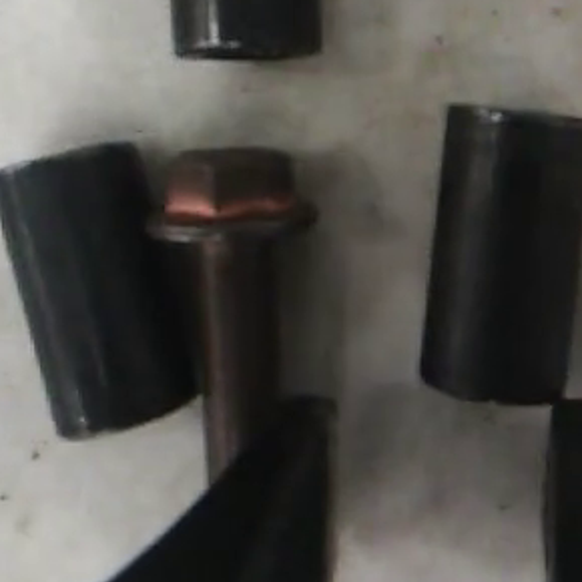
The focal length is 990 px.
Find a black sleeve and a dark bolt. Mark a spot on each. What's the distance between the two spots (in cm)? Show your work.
Black sleeve: pixel (506, 255), depth ≈ 11.2 cm
Dark bolt: pixel (231, 300), depth ≈ 12.2 cm
Gap in the image plane ≈ 3.4 cm
Depth gap = 12.2 − 11.2 = 1.0 cm
Total distance = √(gap in the image plane² + depth gap²) = √(3.4² + 1.0²) = 3.5 cm
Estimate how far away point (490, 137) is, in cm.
11.1
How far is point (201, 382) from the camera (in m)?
0.125
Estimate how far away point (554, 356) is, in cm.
11.4
